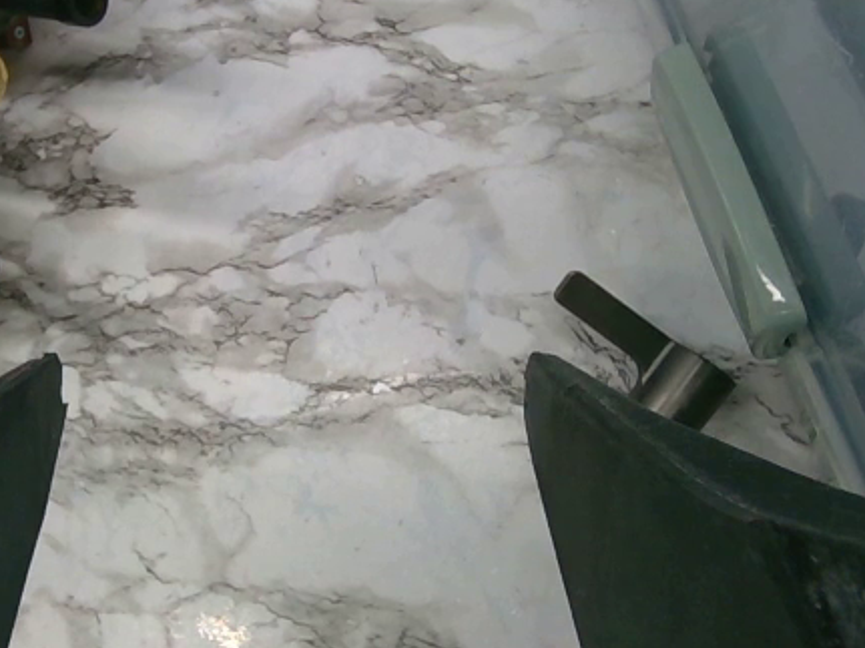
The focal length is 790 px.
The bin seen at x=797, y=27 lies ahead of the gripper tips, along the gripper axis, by 7.5 centimetres.
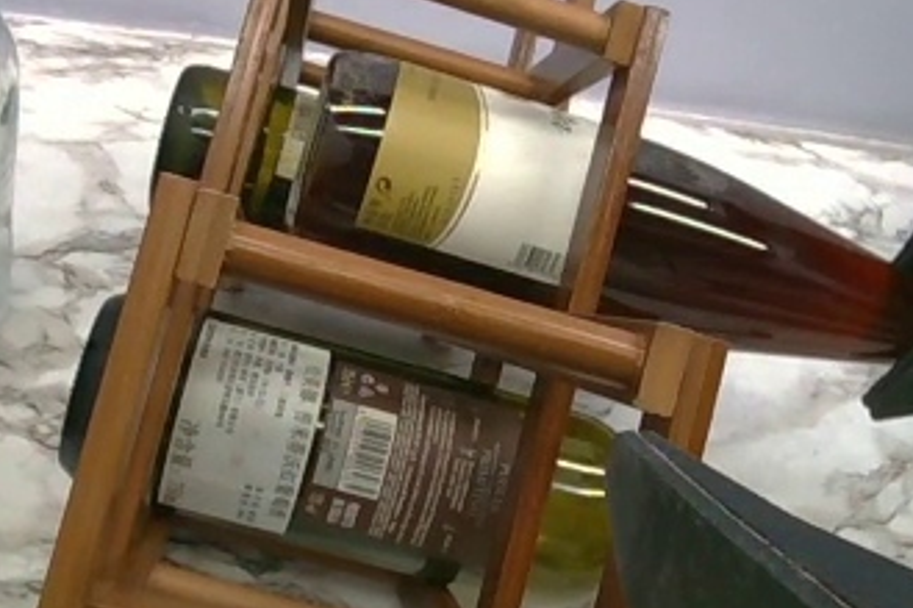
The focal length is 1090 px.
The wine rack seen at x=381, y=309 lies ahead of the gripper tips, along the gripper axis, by 7.5 centimetres.
